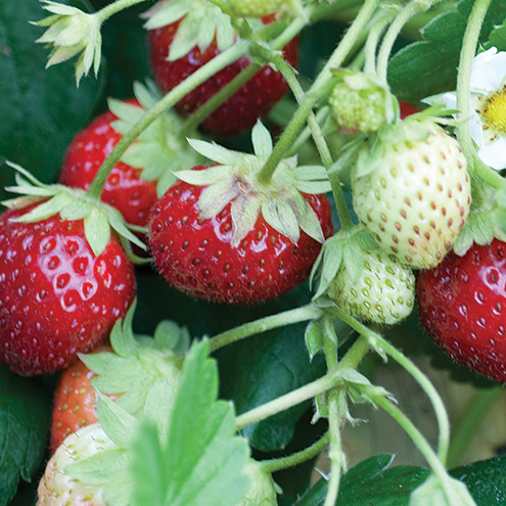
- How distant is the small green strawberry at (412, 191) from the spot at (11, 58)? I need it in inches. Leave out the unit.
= 4.5
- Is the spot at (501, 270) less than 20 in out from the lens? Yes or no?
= yes
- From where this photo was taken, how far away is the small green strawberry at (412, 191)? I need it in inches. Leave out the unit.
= 6.8
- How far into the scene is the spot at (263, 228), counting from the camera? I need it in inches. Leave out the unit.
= 7.7
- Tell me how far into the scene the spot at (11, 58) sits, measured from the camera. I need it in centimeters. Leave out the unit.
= 24.9
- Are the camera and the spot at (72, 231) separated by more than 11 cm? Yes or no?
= yes
